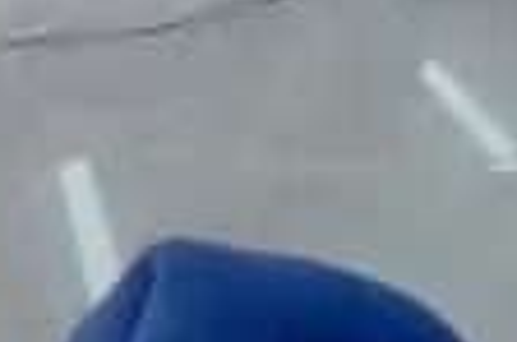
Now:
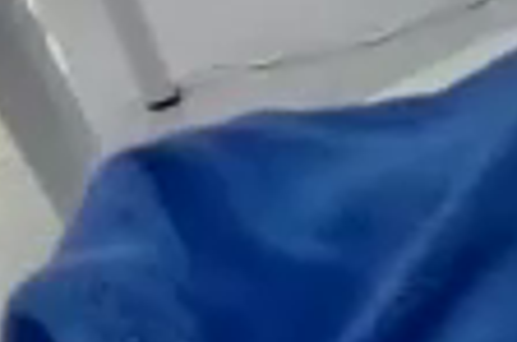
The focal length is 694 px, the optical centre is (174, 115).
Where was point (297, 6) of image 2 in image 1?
out of view
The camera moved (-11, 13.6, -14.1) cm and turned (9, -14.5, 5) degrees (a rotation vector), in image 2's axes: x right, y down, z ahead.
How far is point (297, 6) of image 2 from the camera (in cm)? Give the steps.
Match in image 1: out of view, so can't triangulate
Estimated depth ≈ 125.4 cm
